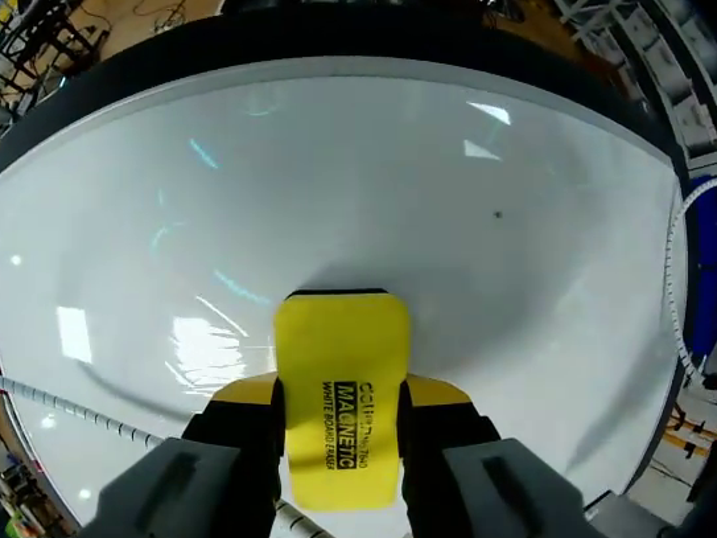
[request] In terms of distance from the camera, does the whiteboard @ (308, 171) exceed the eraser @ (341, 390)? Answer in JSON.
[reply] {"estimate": true}
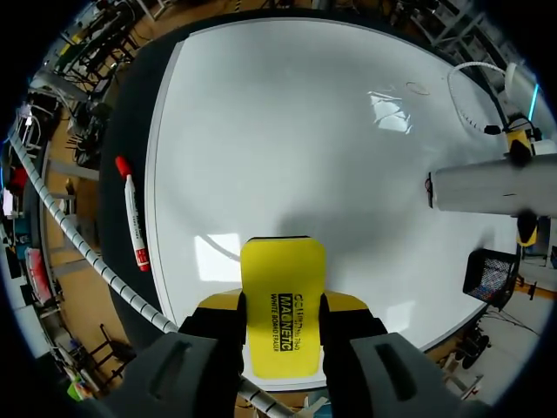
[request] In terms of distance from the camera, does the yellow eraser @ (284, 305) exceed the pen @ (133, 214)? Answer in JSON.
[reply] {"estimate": false}
